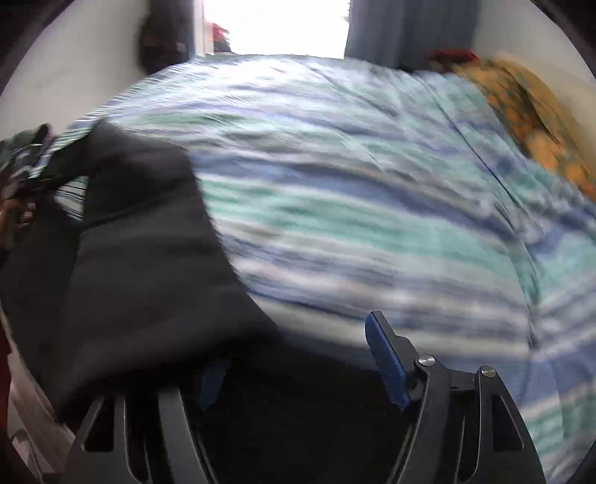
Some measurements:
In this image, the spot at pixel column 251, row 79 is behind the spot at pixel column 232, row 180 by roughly 31.8 centimetres.
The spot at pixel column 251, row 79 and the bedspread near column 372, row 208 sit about 65.2 centimetres from each other.
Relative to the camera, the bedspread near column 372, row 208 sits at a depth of 22.5 centimetres.
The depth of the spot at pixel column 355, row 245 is 19.1 centimetres.
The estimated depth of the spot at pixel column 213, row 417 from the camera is 10.7 centimetres.
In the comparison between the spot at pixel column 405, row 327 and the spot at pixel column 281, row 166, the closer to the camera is the spot at pixel column 405, row 327.
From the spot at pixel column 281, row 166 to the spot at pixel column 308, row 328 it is 19.7 centimetres.
